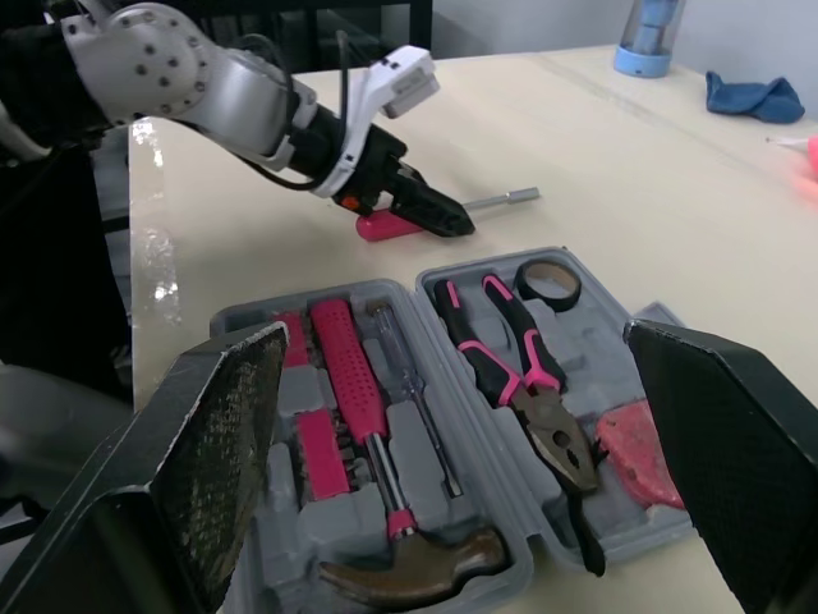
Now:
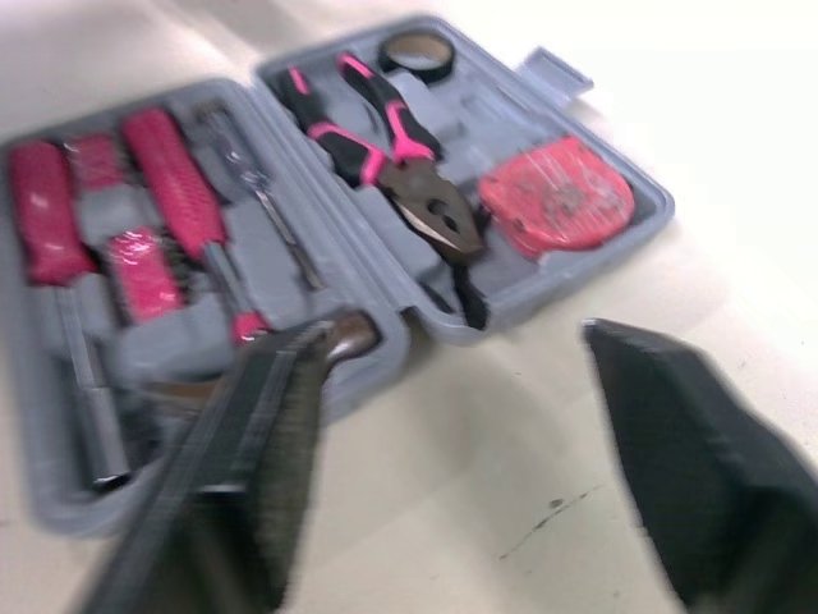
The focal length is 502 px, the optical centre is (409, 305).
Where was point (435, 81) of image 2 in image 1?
[563, 311]
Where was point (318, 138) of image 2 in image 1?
[465, 351]
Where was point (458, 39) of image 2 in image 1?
[583, 273]
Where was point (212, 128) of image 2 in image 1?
[381, 324]
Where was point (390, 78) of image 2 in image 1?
[526, 303]
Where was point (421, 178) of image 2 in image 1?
[549, 407]
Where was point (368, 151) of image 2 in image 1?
[507, 374]
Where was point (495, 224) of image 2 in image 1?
[608, 462]
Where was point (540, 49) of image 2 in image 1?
[656, 303]
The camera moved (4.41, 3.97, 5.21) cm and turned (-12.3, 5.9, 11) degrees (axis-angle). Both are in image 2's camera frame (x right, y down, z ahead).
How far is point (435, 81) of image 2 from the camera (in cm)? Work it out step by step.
Match in image 1: (563, 311)
Lens distortion: small
Corrected for the turn = (563, 311) rotated by (12.3, -5.9, -11) degrees = (499, 179)
Shift in y = 179 - 81 = 98 px
Pixels from centre = 179 - 305 = -126 px
Depth = (focal length * move down - pixels from centre * move ahead) / shift = (502 * 3.97 - (-126) * 5.21) / 98 = (1992.94 - (-656.46)) / 98 = 2649.4 / 98 = 27.0 cm
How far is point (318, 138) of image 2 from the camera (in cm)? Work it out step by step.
Match in image 1: (465, 351)
Lens distortion: small
Corrected for the turn = (465, 351) rotated by (12.3, -5.9, -11) degrees = (411, 237)
Shift in y = 237 - 138 = 99 px
Pixels from centre = 237 - 305 = -68 px
Depth = (focal length * move down - pixels from centre * move ahead) / shift = (502 * 3.97 - (-68) * 5.21) / 99 = (1992.94 - (-354.28)) / 99 = 2347.22 / 99 = 23.7 cm
